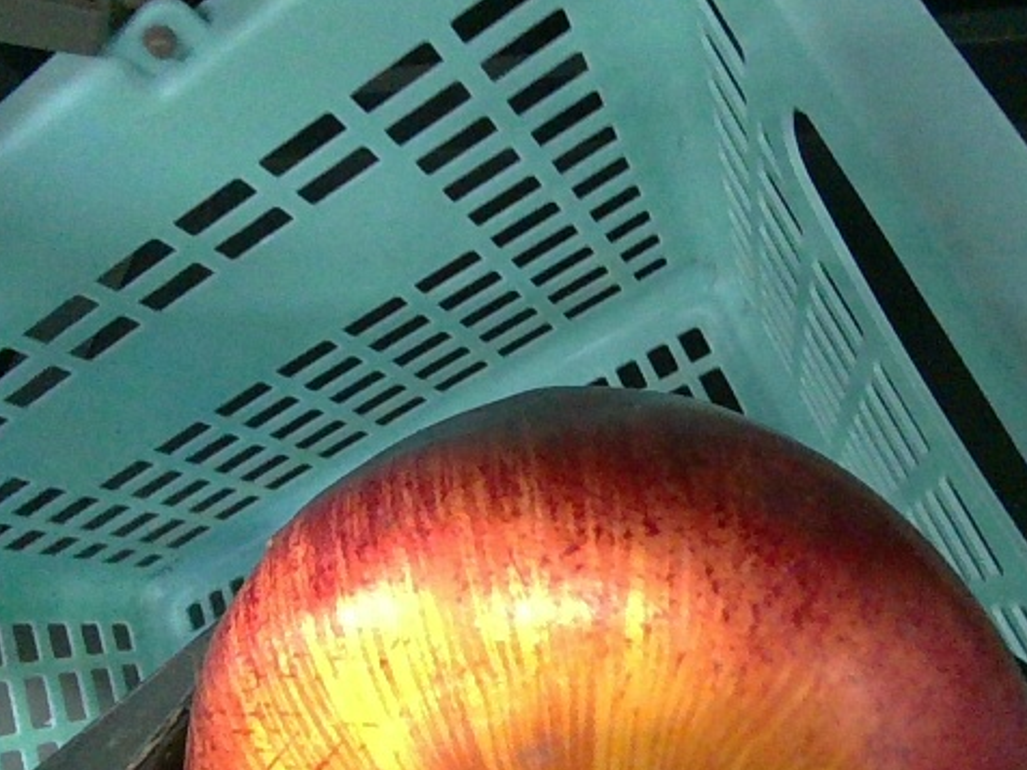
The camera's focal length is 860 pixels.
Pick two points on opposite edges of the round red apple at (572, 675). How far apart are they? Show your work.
Real span: about 6.7 cm
Opposite edges: (201, 675), (1021, 675)
Apparent span = 1021 - 201 = 820 px
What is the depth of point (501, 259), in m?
0.294
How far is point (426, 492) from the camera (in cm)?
6.6
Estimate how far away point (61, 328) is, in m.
0.253
